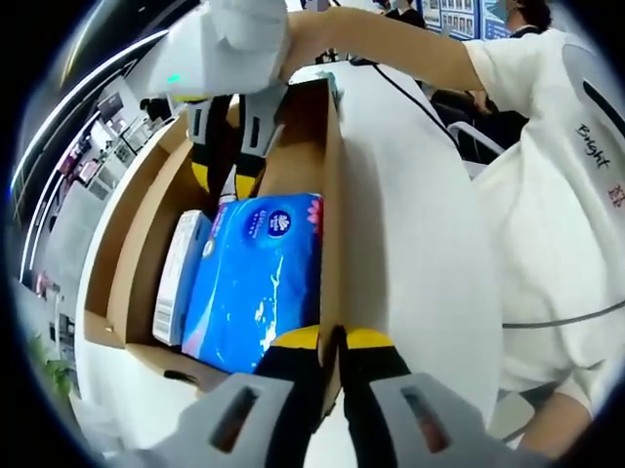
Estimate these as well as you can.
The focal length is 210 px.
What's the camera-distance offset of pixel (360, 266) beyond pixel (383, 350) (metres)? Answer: 0.101 m behind.
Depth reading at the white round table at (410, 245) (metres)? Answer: The camera is 0.179 m from the white round table at (410, 245).
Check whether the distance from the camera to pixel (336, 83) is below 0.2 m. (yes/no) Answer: No
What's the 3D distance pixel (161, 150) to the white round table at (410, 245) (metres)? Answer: Straight line: 0.408 m.
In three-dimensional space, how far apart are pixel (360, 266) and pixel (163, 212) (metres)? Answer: Just about 0.189 m.
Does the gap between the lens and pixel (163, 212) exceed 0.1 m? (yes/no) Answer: Yes
